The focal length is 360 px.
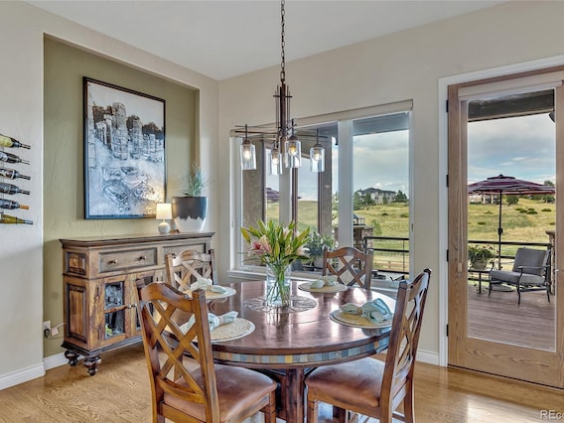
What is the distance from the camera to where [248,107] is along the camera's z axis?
430 cm

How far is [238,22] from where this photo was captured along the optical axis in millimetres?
3148

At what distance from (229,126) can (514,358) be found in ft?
12.2

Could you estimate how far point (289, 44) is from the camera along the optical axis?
140 inches

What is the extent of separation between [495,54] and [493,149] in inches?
29.6

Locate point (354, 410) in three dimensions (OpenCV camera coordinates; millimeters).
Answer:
(342, 933, 1669)

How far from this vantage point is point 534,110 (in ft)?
9.00

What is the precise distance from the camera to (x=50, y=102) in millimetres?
3126

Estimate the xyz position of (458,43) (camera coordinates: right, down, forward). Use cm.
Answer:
(149, -142, 299)

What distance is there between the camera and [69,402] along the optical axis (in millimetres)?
2527

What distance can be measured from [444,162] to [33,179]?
11.2 feet

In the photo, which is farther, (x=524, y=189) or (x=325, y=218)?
(x=325, y=218)

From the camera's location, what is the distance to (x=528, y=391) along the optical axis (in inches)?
102

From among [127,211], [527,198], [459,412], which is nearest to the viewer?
[459,412]

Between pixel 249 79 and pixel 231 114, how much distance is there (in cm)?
47

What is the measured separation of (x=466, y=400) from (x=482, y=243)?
1.21m

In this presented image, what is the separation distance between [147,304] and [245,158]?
1172 mm

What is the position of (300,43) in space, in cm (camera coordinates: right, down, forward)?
(18, -166, 353)

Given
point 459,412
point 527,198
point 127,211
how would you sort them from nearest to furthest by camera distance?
1. point 459,412
2. point 527,198
3. point 127,211

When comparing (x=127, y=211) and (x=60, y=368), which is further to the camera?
(x=127, y=211)

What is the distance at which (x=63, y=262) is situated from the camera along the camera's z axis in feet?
10.4

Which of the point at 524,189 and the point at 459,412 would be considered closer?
the point at 459,412

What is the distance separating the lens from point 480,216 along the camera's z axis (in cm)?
295
